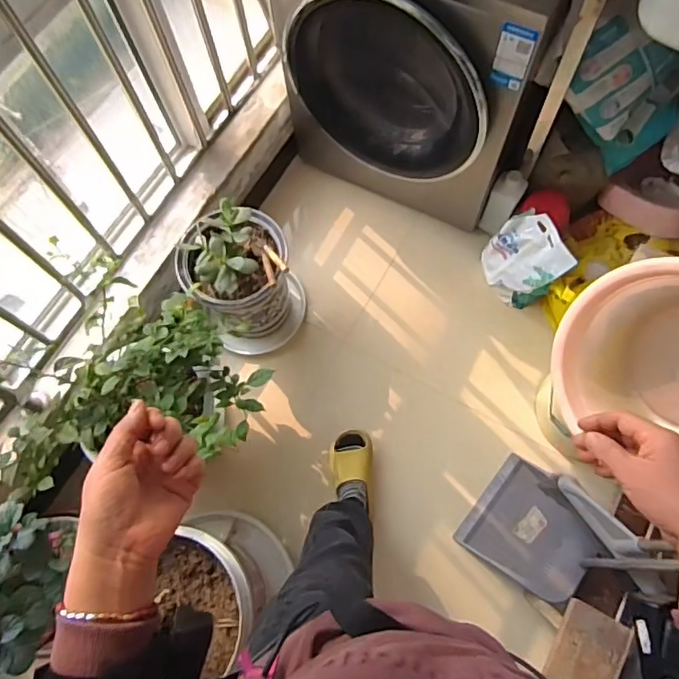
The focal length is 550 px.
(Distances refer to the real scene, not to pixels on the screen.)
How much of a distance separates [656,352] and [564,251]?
1.002 feet

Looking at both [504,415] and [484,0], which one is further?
[504,415]

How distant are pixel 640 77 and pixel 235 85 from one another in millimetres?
941

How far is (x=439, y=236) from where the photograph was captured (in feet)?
5.050

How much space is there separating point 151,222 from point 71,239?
0.735 feet

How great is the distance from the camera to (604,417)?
1.608 feet

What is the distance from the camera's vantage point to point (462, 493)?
1336mm

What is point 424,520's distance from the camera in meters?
1.326

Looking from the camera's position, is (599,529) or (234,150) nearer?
(599,529)

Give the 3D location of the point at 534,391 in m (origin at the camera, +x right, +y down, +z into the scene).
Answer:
(0.493, 0.131, 1.380)

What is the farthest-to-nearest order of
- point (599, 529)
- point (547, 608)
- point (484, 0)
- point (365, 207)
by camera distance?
point (365, 207) → point (547, 608) → point (599, 529) → point (484, 0)

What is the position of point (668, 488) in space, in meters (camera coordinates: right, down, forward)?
(0.256, 0.115, 0.425)

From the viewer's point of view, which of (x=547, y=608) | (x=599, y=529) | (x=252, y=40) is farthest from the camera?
(x=252, y=40)

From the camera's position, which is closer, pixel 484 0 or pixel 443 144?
pixel 484 0

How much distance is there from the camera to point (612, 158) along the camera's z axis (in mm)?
1251

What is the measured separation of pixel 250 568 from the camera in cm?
122.5

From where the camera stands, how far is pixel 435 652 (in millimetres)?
381

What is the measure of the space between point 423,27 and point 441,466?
0.978 meters

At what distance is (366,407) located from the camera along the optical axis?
142.8cm

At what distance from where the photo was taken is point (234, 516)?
1.312 metres

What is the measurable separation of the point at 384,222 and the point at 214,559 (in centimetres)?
100.4

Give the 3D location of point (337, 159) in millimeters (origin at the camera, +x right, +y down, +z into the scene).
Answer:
(-6, -520, 1580)

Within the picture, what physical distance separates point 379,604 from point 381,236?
121.0 cm
